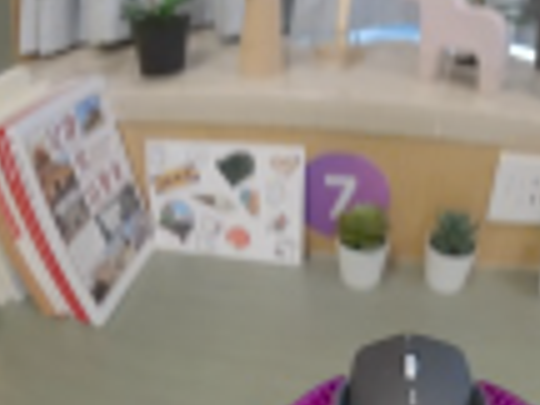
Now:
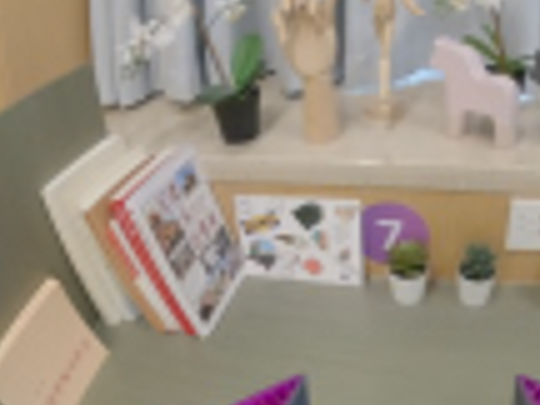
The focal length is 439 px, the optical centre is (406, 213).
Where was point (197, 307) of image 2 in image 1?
[89, 284]
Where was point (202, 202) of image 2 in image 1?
[106, 146]
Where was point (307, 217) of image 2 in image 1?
[235, 171]
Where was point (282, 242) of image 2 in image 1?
[202, 204]
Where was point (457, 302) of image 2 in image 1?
[424, 286]
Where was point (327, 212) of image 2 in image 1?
[261, 164]
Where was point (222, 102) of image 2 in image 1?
[144, 21]
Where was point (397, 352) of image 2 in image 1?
[350, 351]
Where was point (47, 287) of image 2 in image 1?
out of view
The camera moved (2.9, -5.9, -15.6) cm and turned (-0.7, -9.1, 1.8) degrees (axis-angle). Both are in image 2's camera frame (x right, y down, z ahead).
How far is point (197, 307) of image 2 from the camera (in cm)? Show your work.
Match in image 1: (89, 284)
Lens distortion: too large to triangulate
Depth by eye ≈ 59.3 cm
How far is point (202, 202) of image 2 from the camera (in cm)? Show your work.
Match in image 1: (106, 146)
Lens distortion: too large to triangulate
Depth by eye ≈ 64.1 cm
